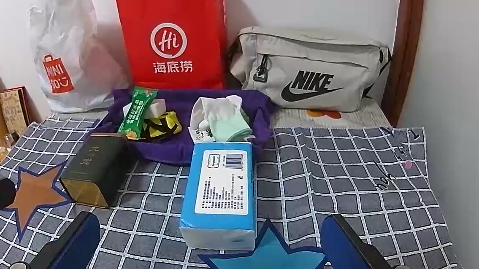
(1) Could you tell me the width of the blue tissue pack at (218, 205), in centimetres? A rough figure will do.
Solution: 9 centimetres.
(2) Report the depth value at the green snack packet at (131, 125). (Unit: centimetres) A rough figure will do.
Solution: 48 centimetres.
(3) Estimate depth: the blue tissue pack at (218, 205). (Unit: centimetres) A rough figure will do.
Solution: 31 centimetres.
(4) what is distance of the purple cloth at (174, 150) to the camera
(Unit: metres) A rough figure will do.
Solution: 0.43 metres.
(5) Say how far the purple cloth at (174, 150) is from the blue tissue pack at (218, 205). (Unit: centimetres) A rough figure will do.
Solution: 16 centimetres.
